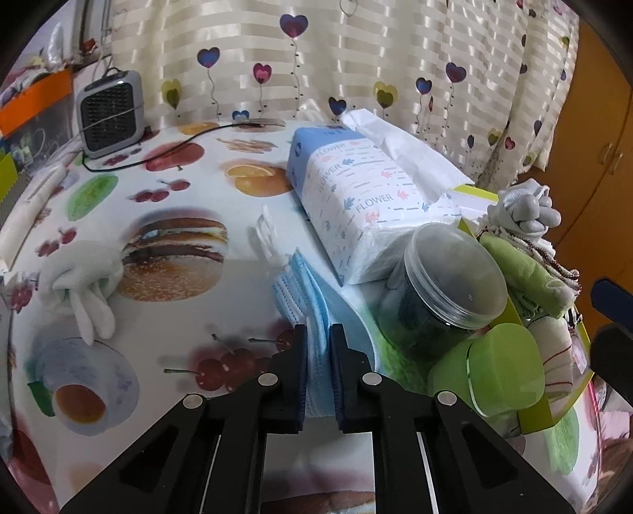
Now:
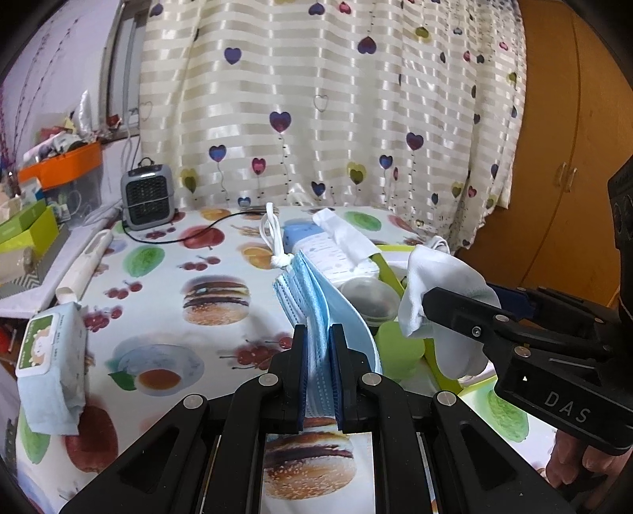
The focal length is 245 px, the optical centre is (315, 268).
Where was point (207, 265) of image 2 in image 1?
[168, 193]
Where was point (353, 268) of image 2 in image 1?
[427, 204]
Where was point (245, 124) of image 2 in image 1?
[247, 24]
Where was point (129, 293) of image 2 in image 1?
[60, 246]
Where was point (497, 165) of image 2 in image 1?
[540, 122]
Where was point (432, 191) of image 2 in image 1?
[469, 132]
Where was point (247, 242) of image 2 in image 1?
[235, 158]
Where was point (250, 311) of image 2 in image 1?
[224, 274]
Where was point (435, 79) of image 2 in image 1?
[484, 14]
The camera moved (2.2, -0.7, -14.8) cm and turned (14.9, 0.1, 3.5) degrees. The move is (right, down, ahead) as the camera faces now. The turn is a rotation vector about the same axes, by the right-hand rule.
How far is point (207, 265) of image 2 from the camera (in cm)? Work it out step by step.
Match in image 1: (168, 193)
Lens distortion: too large to triangulate
Depth ≈ 36.5 cm
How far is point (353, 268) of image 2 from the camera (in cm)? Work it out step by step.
Match in image 1: (427, 204)
Lens distortion: too large to triangulate
Depth ≈ 29.0 cm
